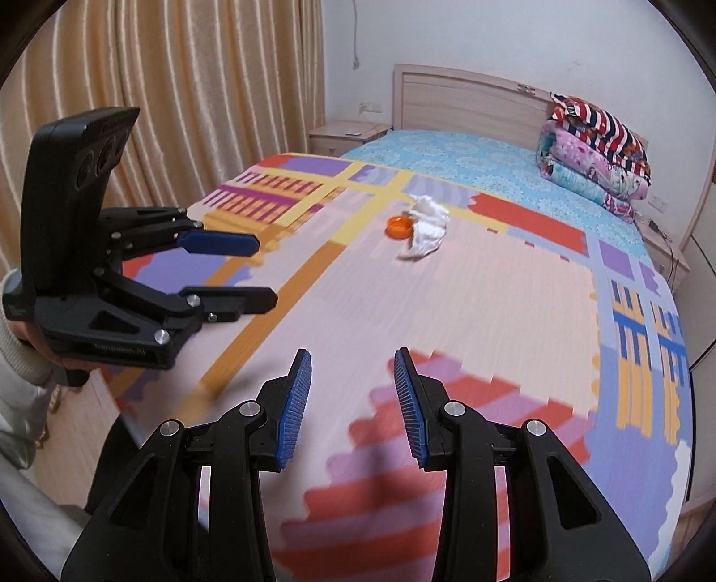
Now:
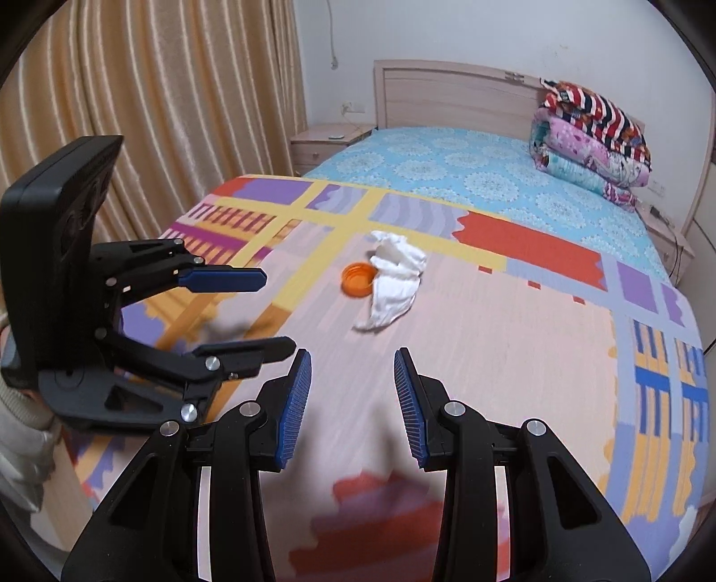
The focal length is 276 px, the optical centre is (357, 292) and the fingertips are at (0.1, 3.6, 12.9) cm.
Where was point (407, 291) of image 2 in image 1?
[437, 233]
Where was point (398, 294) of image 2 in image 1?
[432, 234]
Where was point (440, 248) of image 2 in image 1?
[458, 214]
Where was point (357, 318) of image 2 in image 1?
[399, 251]
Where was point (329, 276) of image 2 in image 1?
[374, 224]
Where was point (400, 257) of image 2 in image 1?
[432, 211]
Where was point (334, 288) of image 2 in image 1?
[379, 232]
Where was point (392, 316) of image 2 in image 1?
[426, 249]
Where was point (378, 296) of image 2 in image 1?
[418, 232]
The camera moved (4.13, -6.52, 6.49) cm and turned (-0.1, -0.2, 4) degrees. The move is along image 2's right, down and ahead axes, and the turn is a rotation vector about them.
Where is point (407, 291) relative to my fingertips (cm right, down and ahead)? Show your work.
Same point in image 1: (437, 233)
Lens distortion: small
Corrected for the turn = (437, 233) rotated by (0.1, 0.2, -4) degrees = (434, 227)
Disparity in y = 227 - 291 = -64 px
Pixels from centre = 227 - 292 = -65 px
Depth = (focal length * move down - pixels from centre * move ahead) / disparity = (276 * (-6.52) - (-65) * 6.49) / (-64) = (-1799.52 - (-421.85)) / (-64) = -1377.67 / (-64) = 21.5 cm
Right of the camera = (x - centre x) * depth / focal length = (407 - 357) * 21.5 / 276 = 3.9 cm
Down from the camera = (y - centre y) * depth / focal length = (291 - 292) * 21.5 / 276 = -0.1 cm
From the fingertips = (right, down, depth) - fingertips = (3.9, -0.1, 21.5) - (0.1, 3.6, 12.9) = (3.8, -3.7, 8.6) cm
Between the fingers? no
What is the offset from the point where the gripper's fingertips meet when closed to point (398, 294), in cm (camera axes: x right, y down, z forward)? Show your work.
Same point in image 1: (432, 234)
Lens distortion: small
Corrected for the turn = (432, 234) rotated by (0.1, 0.2, -4) degrees = (429, 228)
Disparity in y = 228 - 294 = -66 px
Pixels from centre = 228 - 292 = -64 px
Depth = (focal length * move down - pixels from centre * move ahead) / disparity = (276 * (-6.52) - (-64) * 6.49) / (-66) = (-1799.52 - (-415.36)) / (-66) = -1384.16 / (-66) = 21.0 cm
Right of the camera = (x - centre x) * depth / focal length = (398 - 357) * 21.0 / 276 = 3.1 cm
Down from the camera = (y - centre y) * depth / focal length = (294 - 292) * 21.0 / 276 = 0.2 cm
From the fingertips = (right, down, depth) - fingertips = (3.1, 0.2, 21.0) - (0.1, 3.6, 12.9) = (3.0, -3.4, 8.1) cm
Between the fingers? no
